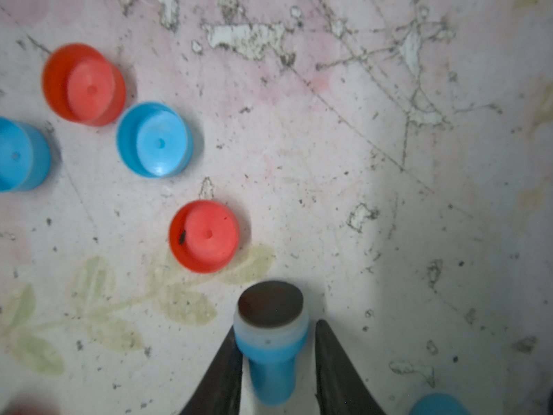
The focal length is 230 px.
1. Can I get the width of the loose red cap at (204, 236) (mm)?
27 mm
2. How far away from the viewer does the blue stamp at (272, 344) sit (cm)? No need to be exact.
7 cm
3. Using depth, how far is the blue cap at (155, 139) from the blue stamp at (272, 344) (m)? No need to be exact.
0.08 m
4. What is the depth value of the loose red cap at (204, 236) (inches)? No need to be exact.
4 in
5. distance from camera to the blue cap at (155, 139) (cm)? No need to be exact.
9 cm
